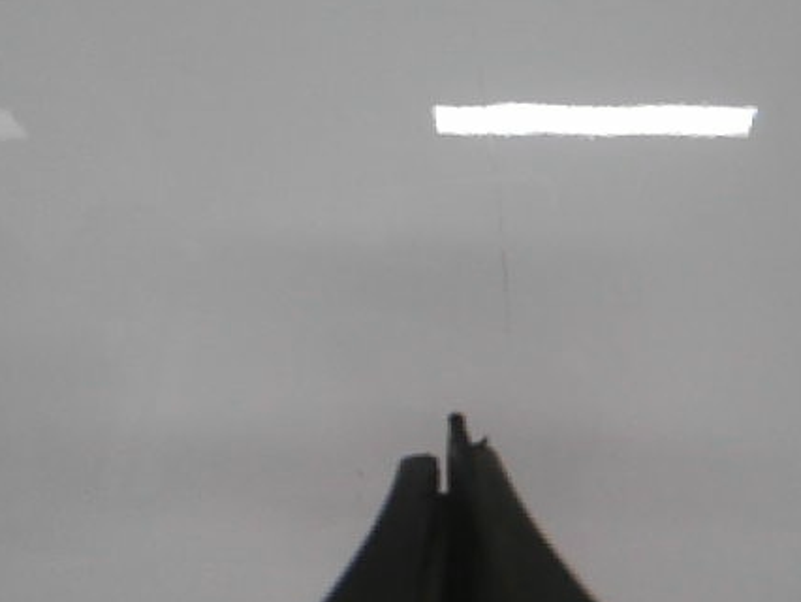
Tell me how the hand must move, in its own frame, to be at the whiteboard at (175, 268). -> 0.092m to the left; 0.039m down; 0.196m forward
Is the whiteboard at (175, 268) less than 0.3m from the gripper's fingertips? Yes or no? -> yes
